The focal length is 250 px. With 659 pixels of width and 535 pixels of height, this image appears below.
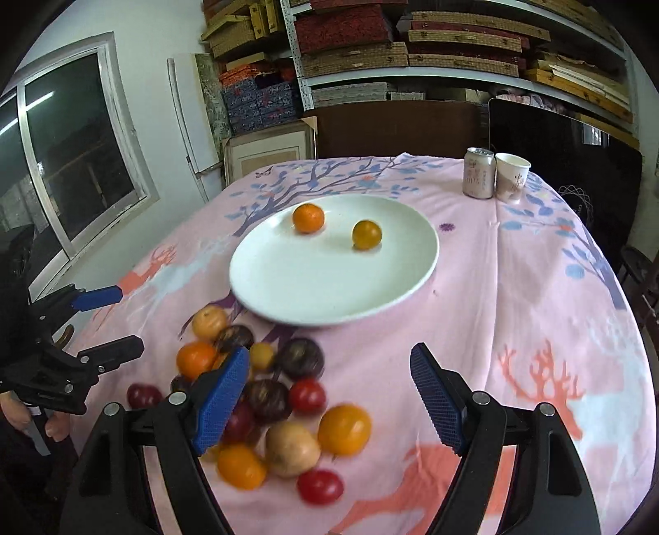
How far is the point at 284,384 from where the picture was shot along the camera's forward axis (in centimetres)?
20.2

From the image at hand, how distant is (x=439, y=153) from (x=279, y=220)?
3.315ft

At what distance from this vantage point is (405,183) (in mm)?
487

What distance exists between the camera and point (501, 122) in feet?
2.429

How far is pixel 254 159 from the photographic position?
1331 millimetres

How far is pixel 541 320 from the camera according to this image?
0.634 ft

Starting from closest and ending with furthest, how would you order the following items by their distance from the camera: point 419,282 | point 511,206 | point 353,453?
point 353,453 → point 419,282 → point 511,206

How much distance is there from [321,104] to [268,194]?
935mm

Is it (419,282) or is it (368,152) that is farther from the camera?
(368,152)

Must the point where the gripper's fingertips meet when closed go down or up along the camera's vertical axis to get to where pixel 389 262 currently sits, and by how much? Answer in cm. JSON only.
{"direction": "up", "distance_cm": 5.8}

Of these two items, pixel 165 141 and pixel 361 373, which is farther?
pixel 165 141

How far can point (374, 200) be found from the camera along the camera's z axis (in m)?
0.373

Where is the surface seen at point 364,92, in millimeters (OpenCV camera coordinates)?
(166, -947, 1012)

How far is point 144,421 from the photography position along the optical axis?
0.058m

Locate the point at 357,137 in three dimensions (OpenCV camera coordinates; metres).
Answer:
(0.132, -0.719, 1.123)

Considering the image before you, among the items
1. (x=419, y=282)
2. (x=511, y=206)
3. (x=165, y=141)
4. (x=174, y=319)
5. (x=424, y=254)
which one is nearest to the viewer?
(x=419, y=282)

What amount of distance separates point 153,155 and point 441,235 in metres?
1.464

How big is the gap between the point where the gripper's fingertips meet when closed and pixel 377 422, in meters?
0.089

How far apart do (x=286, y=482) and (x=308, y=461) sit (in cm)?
3.5

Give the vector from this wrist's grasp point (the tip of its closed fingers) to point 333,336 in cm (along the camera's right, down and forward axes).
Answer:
(0.1, 1.8, 11.1)

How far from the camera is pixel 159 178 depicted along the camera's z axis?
1097mm

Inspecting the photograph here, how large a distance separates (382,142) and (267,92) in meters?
0.780

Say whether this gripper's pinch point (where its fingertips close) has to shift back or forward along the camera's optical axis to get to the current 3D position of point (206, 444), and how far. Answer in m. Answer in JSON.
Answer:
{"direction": "back", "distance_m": 0.068}

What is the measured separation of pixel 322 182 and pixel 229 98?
1351 mm

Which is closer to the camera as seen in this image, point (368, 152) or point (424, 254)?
point (424, 254)

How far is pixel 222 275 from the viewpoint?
345mm

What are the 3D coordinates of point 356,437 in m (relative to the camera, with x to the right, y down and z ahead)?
(0.017, 0.103, 0.144)
